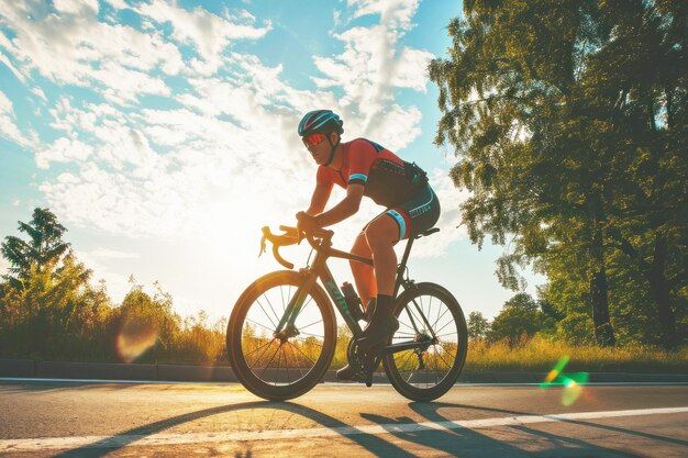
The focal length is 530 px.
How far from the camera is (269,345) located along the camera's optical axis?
4020mm

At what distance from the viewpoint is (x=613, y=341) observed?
23.0 meters

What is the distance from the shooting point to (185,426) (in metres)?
2.71

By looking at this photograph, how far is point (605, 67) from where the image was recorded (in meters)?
15.2

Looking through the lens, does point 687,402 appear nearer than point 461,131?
Yes

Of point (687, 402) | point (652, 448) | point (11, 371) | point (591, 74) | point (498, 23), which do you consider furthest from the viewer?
point (498, 23)

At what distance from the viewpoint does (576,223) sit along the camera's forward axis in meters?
19.8

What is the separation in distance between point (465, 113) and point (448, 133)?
1040 millimetres

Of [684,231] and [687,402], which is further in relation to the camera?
[684,231]

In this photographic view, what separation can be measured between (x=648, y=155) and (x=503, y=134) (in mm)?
6119

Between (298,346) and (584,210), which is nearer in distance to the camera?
(298,346)

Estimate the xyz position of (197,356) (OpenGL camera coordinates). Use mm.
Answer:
(-2390, -2077, -8672)

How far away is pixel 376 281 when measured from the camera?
410 centimetres

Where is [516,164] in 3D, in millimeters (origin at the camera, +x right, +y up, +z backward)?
(6629, 2499, -20516)

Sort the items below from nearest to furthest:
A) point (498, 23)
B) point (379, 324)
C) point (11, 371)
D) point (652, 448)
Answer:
point (652, 448) < point (379, 324) < point (11, 371) < point (498, 23)

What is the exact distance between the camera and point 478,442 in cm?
263

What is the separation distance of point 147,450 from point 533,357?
11715 millimetres

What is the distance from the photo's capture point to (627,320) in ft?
101

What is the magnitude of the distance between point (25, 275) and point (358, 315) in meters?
10.0

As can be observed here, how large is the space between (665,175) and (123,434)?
58.3 ft

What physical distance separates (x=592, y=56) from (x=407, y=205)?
14.0 meters

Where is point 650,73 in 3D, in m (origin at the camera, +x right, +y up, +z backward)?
(8.52, 4.35, -14.82)

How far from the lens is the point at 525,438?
274cm
